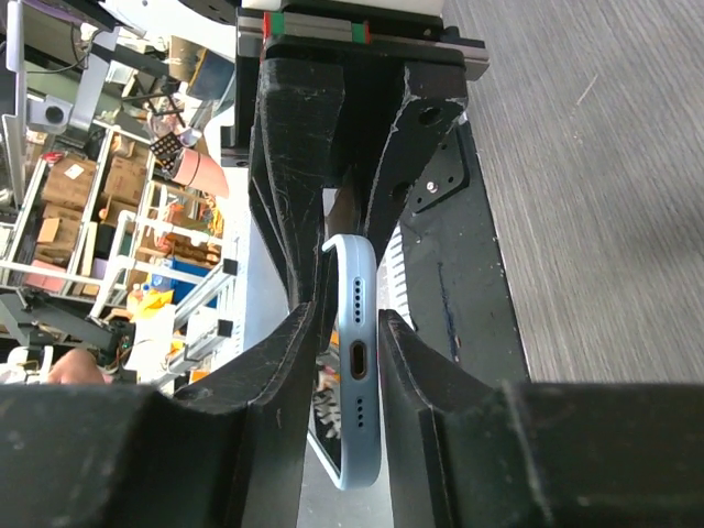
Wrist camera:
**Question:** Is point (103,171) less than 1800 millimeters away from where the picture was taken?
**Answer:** Nope.

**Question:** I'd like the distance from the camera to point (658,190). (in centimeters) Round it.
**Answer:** 27

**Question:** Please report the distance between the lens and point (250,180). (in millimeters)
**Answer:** 186

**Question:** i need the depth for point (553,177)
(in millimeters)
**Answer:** 325

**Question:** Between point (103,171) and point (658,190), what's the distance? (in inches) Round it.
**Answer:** 144

